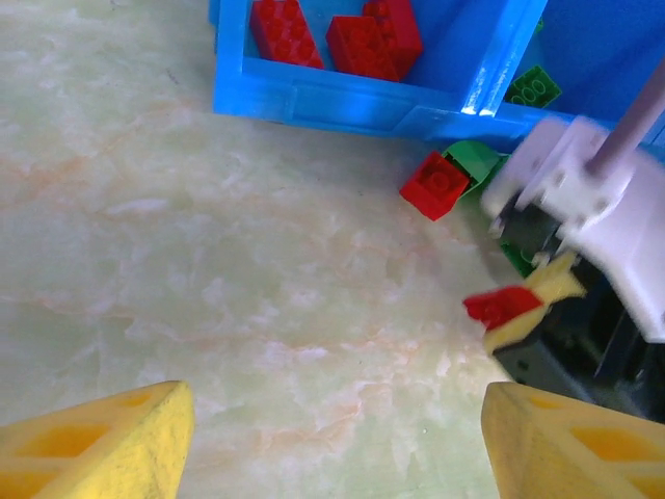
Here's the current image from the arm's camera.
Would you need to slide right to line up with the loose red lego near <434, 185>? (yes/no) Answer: Yes
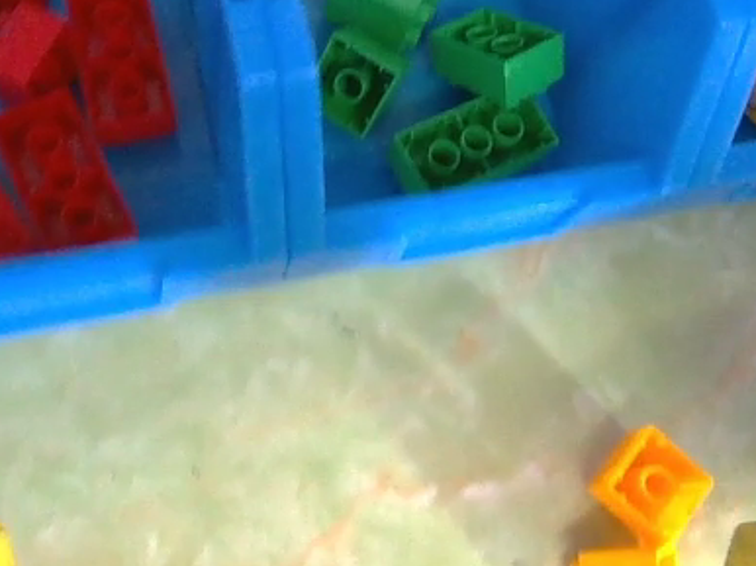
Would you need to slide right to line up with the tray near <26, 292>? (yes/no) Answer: No
